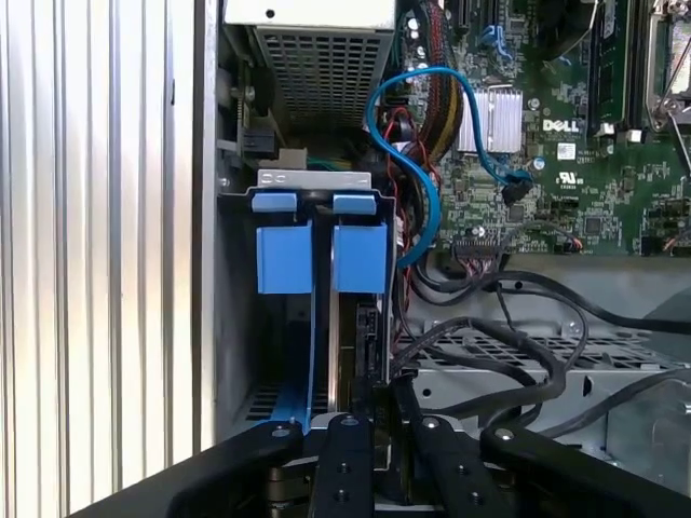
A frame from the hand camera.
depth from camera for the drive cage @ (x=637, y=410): 0.21 m
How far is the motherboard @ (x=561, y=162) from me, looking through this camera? 0.31 m
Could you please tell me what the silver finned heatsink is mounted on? The green circuit board
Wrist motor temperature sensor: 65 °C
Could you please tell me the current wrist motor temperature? 65 °C
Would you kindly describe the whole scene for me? The photo looks down into an open computer case, with blue plastic drive holders in the middle and a green Dell circuit board at the upper right. Blue, black and red cables run between the parts, and a ridged, light-coloured surface lies to the left of the case. Black gripper parts reach in from the bottom edge.
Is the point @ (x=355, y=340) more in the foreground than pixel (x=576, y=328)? yes
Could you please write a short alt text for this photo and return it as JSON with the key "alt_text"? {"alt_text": "View from above into an open computer case, with a black gripper at the bottom edge of the photo."}
